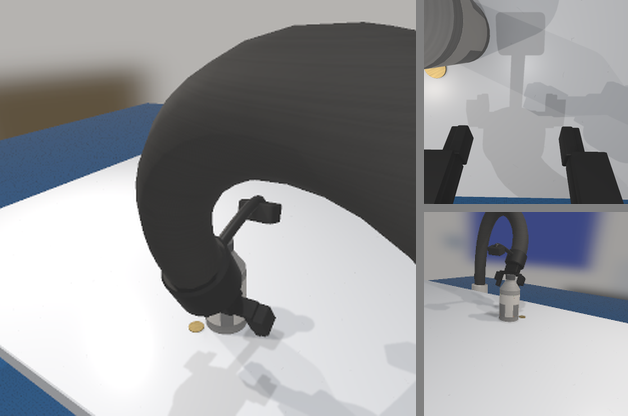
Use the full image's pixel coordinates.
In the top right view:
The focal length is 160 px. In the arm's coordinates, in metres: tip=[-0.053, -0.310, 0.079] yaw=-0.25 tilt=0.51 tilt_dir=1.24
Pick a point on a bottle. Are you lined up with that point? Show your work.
Bottle: pixel (429, 33)
Going straight down, the gripper lands at: (518, 102)
Error right in the picture ≈ -0.038 m
Error up in the picture ≈ 0.065 m
Picture right, in the arm's axes = (cos(yaw), sin(yaw)) = (cos(-0.25), sin(-0.25)) = (0.969, -0.247)
Picture up, in the arm's axes = (-sin(yaw), cos(yaw)) = (0.247, 0.969)
Move = error right × picture right + error up × picture up = -0.038 × (0.969, -0.247) + 0.065 × (0.247, 0.969) = (-0.021, 0.072) m
Target = tip + move = (-0.053, -0.310) + (-0.021, 0.072) = (-0.074, -0.238) m
Distance to move = √((-0.021)² + 0.072²) = 0.075 m
Lined up (within 0.02 m)? 0.075 ≥ 0.02, so no
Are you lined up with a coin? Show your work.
Coin: pixel (436, 72)
Going straight down, the gripper lands at: (518, 102)
Error right in the picture ≈ -0.091 m
Error up in the picture ≈ 0.037 m
Picture right, in the arm's axes = (cos(yaw), sin(yaw)) = (cos(-0.25), sin(-0.25)) = (0.969, -0.247)
Picture up, in the arm's axes = (-sin(yaw), cos(yaw)) = (0.247, 0.969)
Move = error right × picture right + error up × picture up = -0.091 × (0.969, -0.247) + 0.037 × (0.247, 0.969) = (-0.079, 0.058) m
Target = tip + move = (-0.053, -0.310) + (-0.079, 0.058) = (-0.132, -0.252) m
Distance to move = √((-0.079)² + 0.058²) = 0.098 m
Lined up (within 0.02 m)? 0.098 ≥ 0.02, so no
